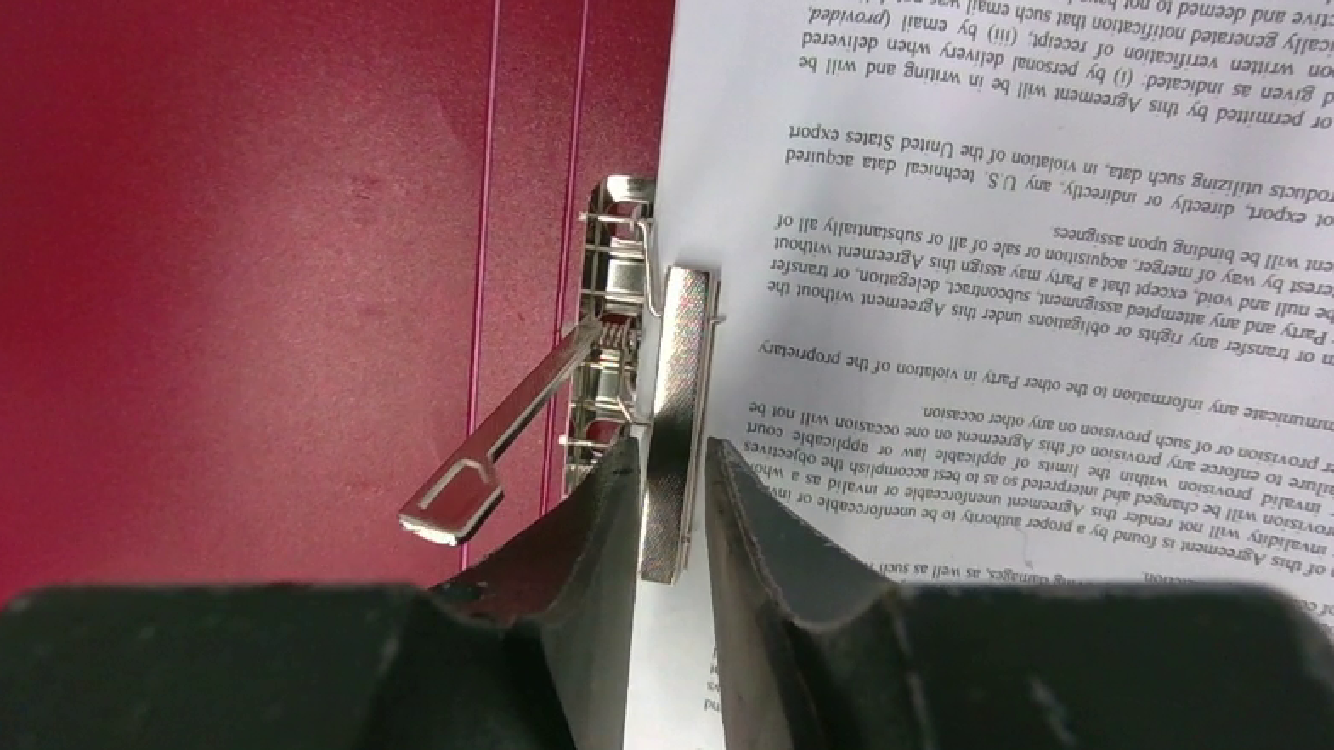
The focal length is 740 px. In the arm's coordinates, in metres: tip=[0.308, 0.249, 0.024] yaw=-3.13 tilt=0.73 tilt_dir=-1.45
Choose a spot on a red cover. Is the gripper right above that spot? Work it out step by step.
Red cover: at (288, 147)
Going straight down, the gripper lands at: (676, 444)
Error right in the image: about -0.085 m
Error up in the image: about 0.065 m
Image right, in the arm's axes = (cos(yaw), sin(yaw)) = (cos(-3.13), sin(-3.13)) = (-1.000, -0.012)
Image up, in the arm's axes = (-sin(yaw), cos(yaw)) = (0.012, -1.000)
Move = error right * image right + error up * image up = -0.085 * (-1.000, -0.012) + 0.065 * (0.012, -1.000) = (0.086, -0.064) m
Goal = tip + move = (0.308, 0.249) + (0.086, -0.064) = (0.394, 0.185) m
Length of the move = sqrt(0.086^2 + (-0.064)^2) = 0.107 m
Lined up (within 0.02 m)? 0.107 >= 0.02, so no
